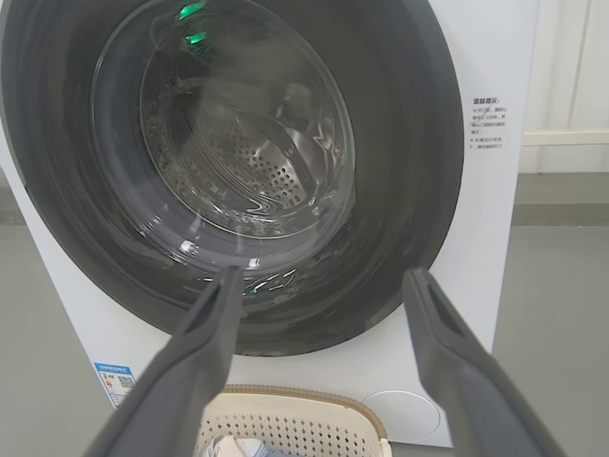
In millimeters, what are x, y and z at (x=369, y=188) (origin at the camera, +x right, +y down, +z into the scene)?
(59, -39, 389)

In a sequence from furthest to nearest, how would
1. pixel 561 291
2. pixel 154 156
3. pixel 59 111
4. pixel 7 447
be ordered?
pixel 561 291, pixel 7 447, pixel 154 156, pixel 59 111

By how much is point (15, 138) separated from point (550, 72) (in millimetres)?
1309

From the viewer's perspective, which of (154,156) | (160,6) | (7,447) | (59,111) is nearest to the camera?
(160,6)

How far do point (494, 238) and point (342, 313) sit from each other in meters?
0.174

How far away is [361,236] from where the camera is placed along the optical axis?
1.346 ft

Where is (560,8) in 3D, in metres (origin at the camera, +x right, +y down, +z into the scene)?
(0.693, -0.600, 1.111)

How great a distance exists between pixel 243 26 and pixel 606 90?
3.938 feet

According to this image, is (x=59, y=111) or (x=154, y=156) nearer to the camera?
(x=59, y=111)

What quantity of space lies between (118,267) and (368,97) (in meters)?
0.358

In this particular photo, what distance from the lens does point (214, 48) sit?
40.8 cm

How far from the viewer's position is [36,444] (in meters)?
0.671

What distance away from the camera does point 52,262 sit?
0.560 metres

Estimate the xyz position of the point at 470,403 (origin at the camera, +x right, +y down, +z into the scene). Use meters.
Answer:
(0.029, 0.031, 0.070)

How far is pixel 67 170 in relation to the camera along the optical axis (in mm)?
467

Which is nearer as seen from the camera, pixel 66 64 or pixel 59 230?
pixel 66 64

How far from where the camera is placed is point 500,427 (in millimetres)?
64

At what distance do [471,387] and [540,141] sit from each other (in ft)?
4.515

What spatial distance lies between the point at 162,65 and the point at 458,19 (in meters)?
0.290

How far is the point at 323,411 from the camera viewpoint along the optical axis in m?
0.535

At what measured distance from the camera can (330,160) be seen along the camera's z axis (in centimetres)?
43.7

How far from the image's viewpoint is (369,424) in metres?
0.493

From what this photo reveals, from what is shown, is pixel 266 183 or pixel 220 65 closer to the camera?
pixel 220 65
